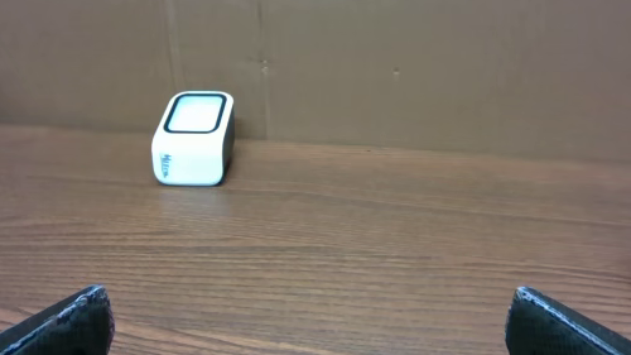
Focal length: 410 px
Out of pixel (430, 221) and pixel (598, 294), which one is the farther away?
Pixel (430, 221)
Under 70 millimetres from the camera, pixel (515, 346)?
No
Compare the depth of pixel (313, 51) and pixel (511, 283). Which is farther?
Pixel (313, 51)
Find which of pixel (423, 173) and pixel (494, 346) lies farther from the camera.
Pixel (423, 173)
